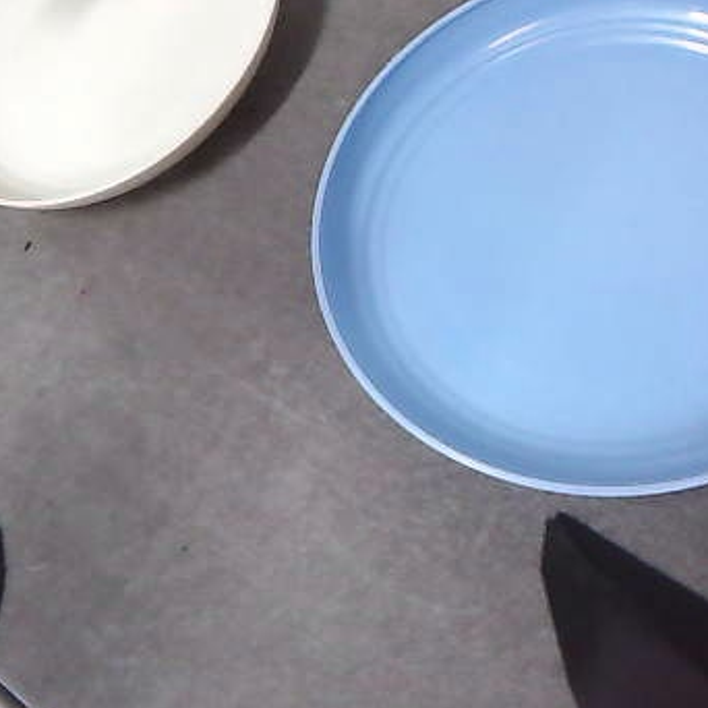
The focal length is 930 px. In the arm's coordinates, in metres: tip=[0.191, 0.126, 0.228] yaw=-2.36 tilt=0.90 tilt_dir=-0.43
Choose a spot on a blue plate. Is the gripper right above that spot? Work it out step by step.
Blue plate: pixel (617, 222)
Where the gripper would land: (533, 685)
Gap right in the image ≈ 0.048 m
Gap up in the image ≈ 0.152 m
Image right, in the arm's axes = (cos(yaw), sin(yaw)) = (cos(-2.36), sin(-2.36)) = (-0.710, -0.704)
Image up, in the arm's axes = (-sin(yaw), cos(yaw)) = (0.704, -0.710)
Move = gap right · image right + gap up · image up = 0.048 · (-0.710, -0.704) + 0.152 · (0.704, -0.710) = (0.073, -0.142) m
Goal = tip + move = (0.191, 0.126) + (0.073, -0.142) = (0.264, -0.016) m
Distance to move = √(0.073² + (-0.142)²) = 0.160 m
Lined up (within 0.02 m)? 0.160 ≥ 0.02, so no
